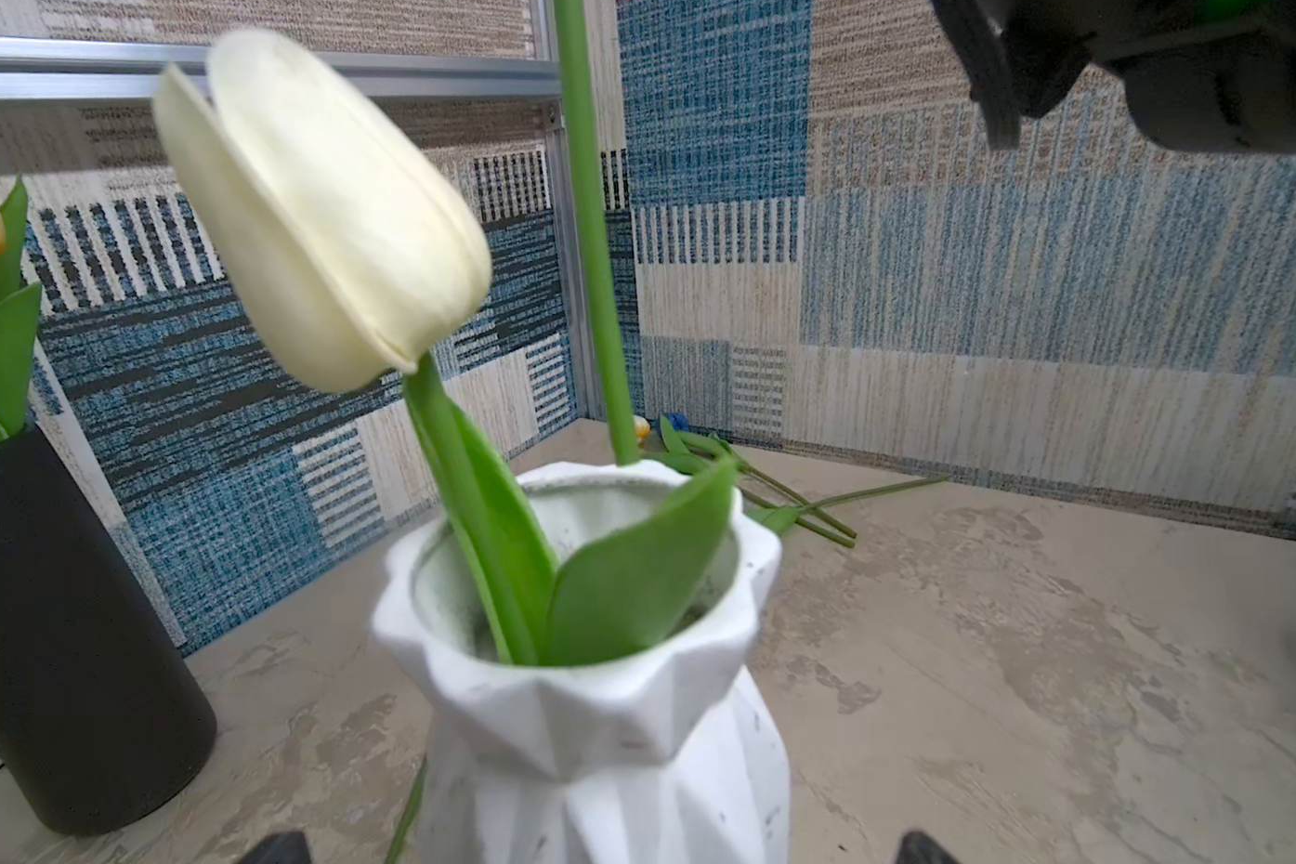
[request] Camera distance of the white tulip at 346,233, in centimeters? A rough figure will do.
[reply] around 8 cm
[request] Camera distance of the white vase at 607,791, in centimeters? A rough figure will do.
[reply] around 10 cm
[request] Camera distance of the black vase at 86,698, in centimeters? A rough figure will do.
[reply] around 34 cm
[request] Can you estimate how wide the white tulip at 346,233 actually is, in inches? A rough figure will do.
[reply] around 1 in
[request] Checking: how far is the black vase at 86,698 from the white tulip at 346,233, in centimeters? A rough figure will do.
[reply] around 38 cm
